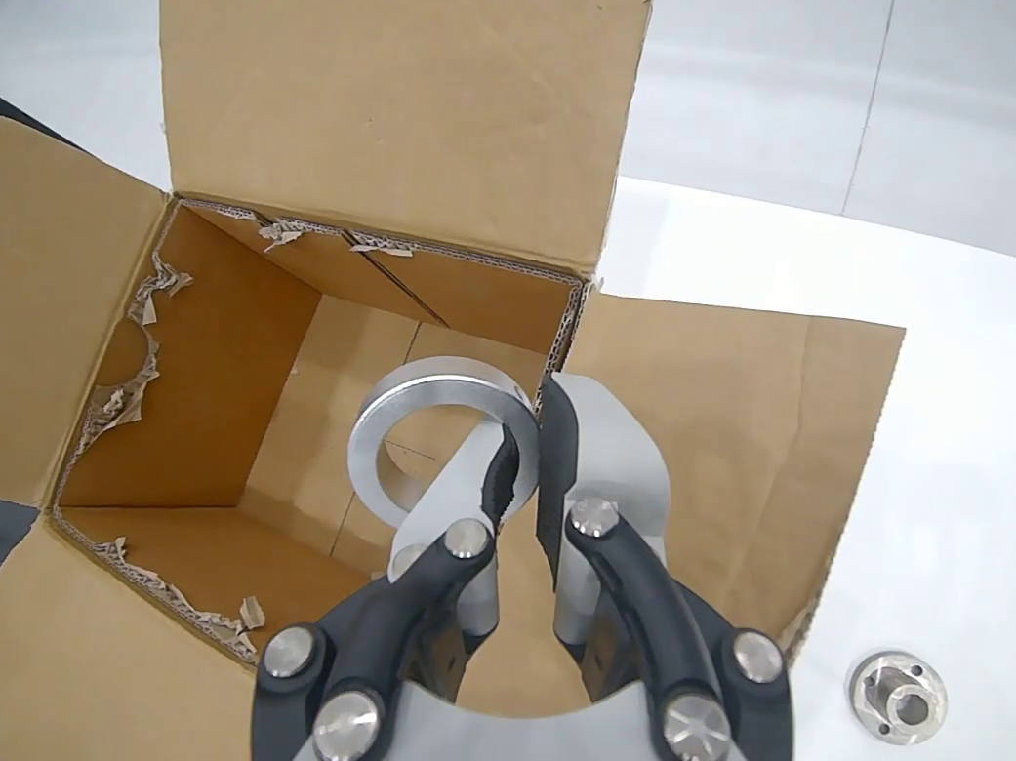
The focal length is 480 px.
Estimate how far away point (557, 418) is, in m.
0.12
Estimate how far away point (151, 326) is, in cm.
32.7
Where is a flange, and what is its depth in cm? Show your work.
Position in the image: (897, 687)
Opposite edges: (851, 674), (943, 720)
Size in pixels = √((943 - 851)² + (720 - 674)²) = 103 px
Physical size ≈ 6.0 cm
Distance from the camera = focal length × physical size / size in pixels = 480 × 6.0 / 103 = 28.0 cm
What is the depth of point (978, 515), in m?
0.29
